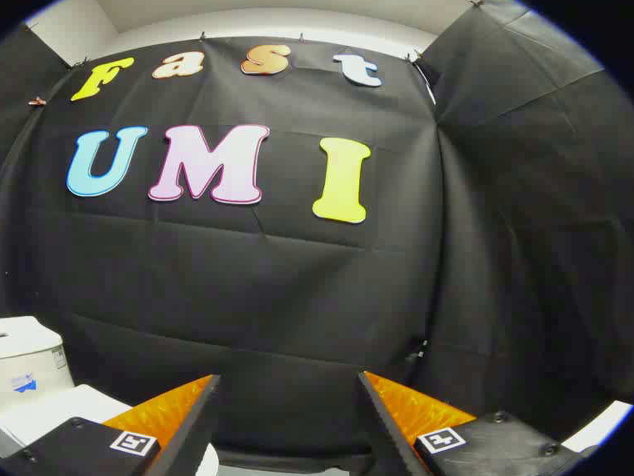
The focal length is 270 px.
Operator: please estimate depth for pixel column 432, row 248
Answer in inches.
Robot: 32.9
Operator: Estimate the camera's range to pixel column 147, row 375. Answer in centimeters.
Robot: 59.9
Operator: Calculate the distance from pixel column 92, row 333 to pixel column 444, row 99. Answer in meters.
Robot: 1.542
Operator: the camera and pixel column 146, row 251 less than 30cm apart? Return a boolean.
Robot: False
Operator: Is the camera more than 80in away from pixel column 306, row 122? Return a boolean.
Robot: False
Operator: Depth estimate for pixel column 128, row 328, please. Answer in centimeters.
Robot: 62.4
